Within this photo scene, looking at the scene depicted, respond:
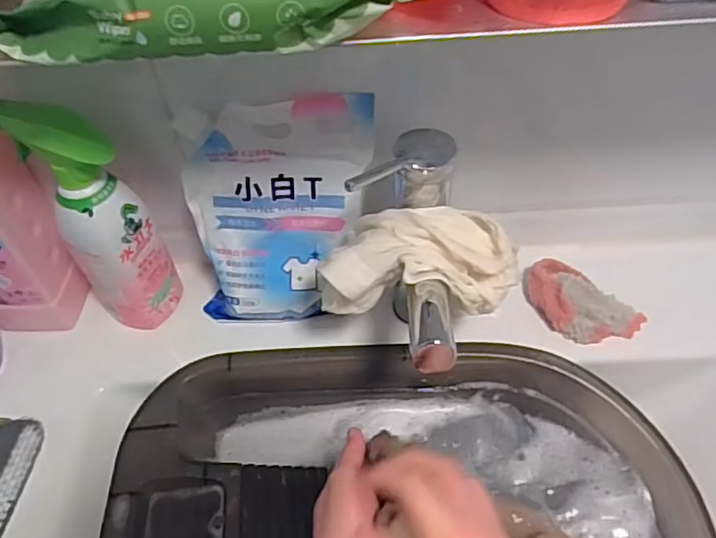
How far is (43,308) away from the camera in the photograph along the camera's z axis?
0.56m

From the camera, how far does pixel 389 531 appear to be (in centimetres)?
34.5

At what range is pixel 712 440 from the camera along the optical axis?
0.53m

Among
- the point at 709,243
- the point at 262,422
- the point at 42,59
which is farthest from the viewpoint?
the point at 709,243

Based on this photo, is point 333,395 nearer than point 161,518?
No

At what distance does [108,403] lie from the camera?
0.54 m

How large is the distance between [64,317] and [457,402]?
39.5 centimetres

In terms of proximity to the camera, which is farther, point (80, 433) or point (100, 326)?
point (100, 326)

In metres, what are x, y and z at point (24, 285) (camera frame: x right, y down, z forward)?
(-0.298, 0.014, 0.523)

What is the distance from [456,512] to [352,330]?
251mm

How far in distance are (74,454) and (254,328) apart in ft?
0.62

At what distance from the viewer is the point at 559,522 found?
49.6 centimetres

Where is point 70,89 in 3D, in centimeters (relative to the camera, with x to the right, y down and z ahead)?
(-23.5, -14.7, 47.9)

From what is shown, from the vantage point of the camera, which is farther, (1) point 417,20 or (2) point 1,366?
(2) point 1,366

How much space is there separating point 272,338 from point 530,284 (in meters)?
0.26

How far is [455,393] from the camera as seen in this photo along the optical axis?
1.843 ft

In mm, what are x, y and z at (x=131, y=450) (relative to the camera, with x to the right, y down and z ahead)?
(-192, 154, 497)

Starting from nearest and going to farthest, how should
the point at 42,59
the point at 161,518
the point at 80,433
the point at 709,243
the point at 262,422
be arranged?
the point at 42,59
the point at 161,518
the point at 80,433
the point at 262,422
the point at 709,243

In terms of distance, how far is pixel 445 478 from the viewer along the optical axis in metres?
0.36

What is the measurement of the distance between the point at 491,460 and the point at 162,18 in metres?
0.45

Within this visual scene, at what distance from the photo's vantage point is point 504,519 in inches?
18.97

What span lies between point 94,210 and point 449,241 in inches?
11.14

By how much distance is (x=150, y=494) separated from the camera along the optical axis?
48.1 cm
